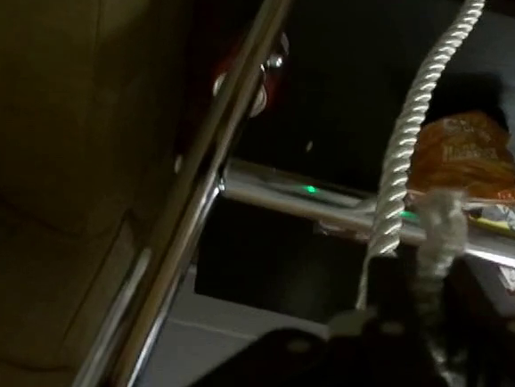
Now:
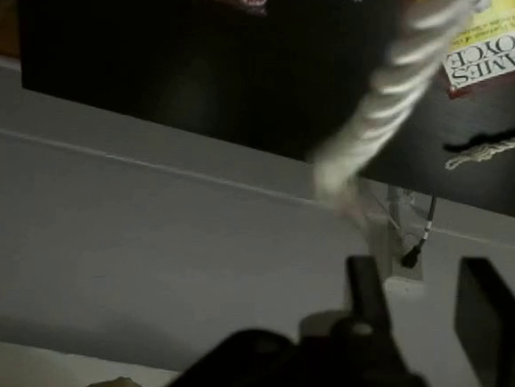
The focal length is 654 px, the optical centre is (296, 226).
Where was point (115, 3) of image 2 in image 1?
[266, 237]
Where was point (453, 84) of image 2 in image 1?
[512, 285]
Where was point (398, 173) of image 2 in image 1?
hidden
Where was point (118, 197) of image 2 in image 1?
hidden
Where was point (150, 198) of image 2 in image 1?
hidden
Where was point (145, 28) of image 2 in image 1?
[285, 253]
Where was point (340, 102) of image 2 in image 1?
hidden
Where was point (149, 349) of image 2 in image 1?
out of view
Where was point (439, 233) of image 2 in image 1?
out of view
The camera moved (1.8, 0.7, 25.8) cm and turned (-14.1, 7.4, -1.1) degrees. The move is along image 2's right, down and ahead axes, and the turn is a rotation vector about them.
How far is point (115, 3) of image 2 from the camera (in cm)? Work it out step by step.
Match in image 1: (266, 237)
Lens distortion: small
Without the rotation = (266, 237) rotated by (14.1, -7.4, 1.1) degrees = (179, 71)
Parallax in y = 71 - 3 = 68 px
Pixels from centre = 71 - 226 = -155 px
Depth = (focal length * move down - pixels from centre * move ahead) / parallax = (654 * 0.7 - (-155) * 25.8) / 68 = (457.8 - (-3999)) / 68 = 4456.8 / 68 = 65.5 cm
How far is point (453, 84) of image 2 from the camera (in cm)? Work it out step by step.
Match in image 1: (512, 285)
Lens distortion: small
Without the rotation = (512, 285) rotated by (14.1, -7.4, 1.1) degrees = (423, 127)
Parallax in y = 127 - 84 = 43 px
Pixels from centre = 127 - 226 = -99 px
Depth = (focal length * move down - pixels from centre * move ahead) / parallax = (654 * 0.7 - (-99) * 25.8) / 43 = (457.8 - (-2554.2)) / 43 = 3012 / 43 = 70.0 cm
